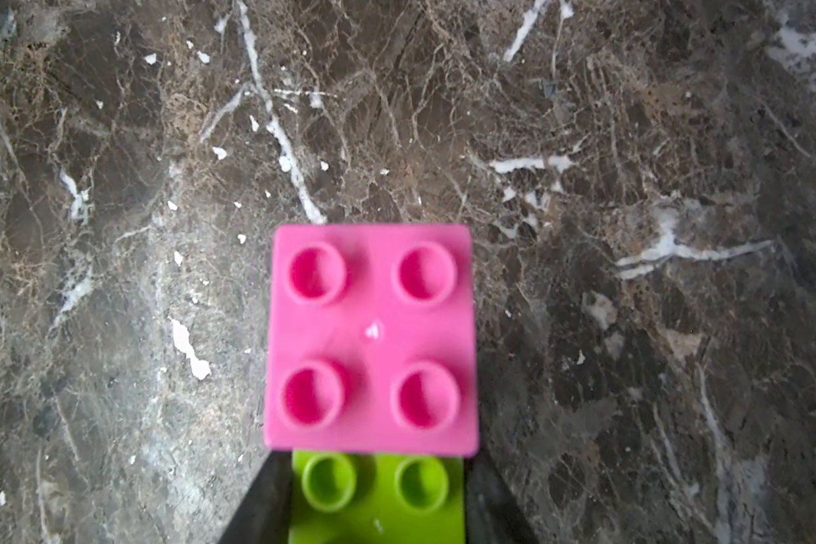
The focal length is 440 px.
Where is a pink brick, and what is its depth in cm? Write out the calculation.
Position in the image: (372, 308)
Endpoints: (269, 338), (474, 341)
Size in the image = √((474 − 269)² + (341 − 338)²) = 205 px
Physical size ≈ 3.1 cm
Depth = focal length × physical size / size in the image = 440 × 3.1 / 205 = 6.7 cm
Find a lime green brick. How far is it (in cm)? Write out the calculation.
Position in the image: (376, 509)
Endpoints: (291, 520), (463, 520)
Size in the image = 463 − 291 = 172 px
Physical size ≈ 2.8 cm
Depth = focal length × physical size / size in the image = 440 × 2.8 / 172 = 7.2 cm
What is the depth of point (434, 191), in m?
0.219
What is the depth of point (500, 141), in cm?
22.2
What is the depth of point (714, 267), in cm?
20.1
